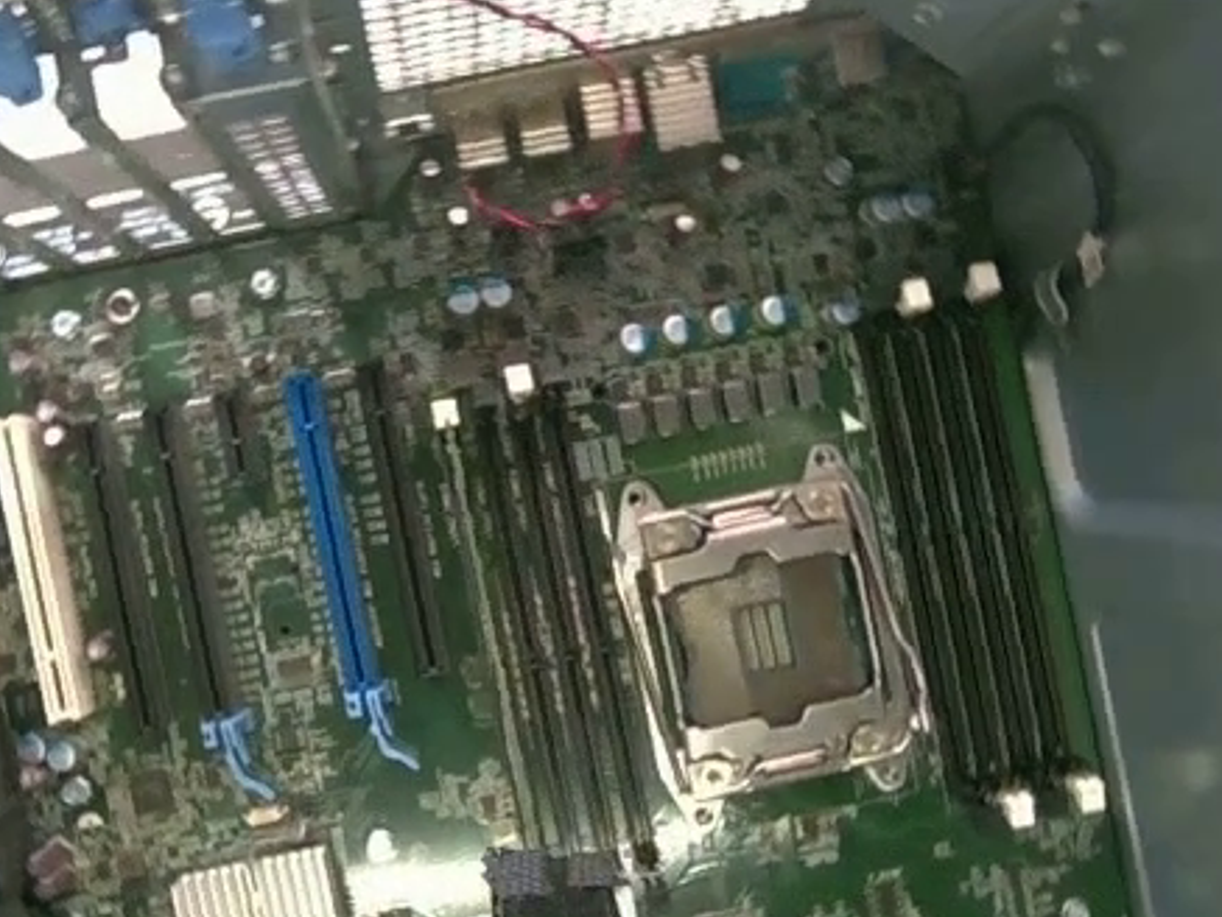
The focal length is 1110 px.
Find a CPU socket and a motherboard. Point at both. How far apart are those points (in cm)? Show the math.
CPU socket: at (775, 661), depth ≈ 31.9 cm
Motherboard: at (409, 543), depth ≈ 31.5 cm
Difference in the image plane ≈ 11.1 cm
Depth difference = 31.9 - 31.5 = 0.4 cm
Distance = √(difference in the image plane² + depth difference²) = √(11.1² + 0.4²) = 11.1 cm
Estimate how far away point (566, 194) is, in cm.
32.1
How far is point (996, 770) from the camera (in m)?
0.32
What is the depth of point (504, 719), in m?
0.32
